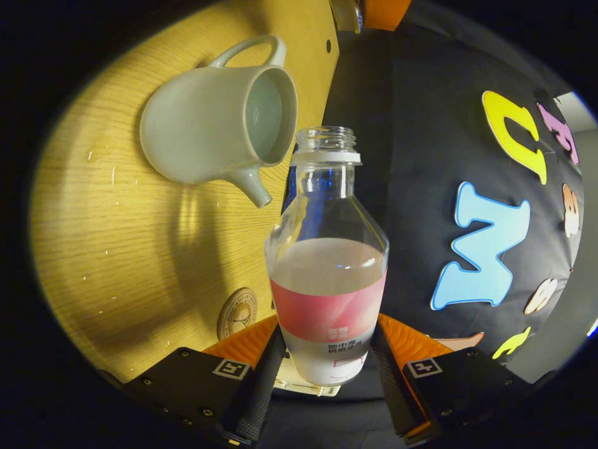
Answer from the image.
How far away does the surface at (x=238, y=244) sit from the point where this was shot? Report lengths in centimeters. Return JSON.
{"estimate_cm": 23.4}
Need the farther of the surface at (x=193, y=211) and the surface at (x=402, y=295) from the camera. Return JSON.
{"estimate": "surface at (x=402, y=295)"}
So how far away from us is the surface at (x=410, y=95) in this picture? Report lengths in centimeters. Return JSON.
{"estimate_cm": 33.4}
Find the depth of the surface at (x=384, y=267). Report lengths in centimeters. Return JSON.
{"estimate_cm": 7.5}
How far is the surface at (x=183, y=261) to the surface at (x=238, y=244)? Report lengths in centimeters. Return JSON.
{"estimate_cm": 8.8}
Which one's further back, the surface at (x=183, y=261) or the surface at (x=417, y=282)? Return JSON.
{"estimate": "surface at (x=417, y=282)"}
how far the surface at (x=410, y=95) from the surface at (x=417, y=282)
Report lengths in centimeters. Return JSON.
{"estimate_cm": 53.3}
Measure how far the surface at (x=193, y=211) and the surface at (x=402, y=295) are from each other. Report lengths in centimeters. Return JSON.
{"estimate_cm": 46.9}
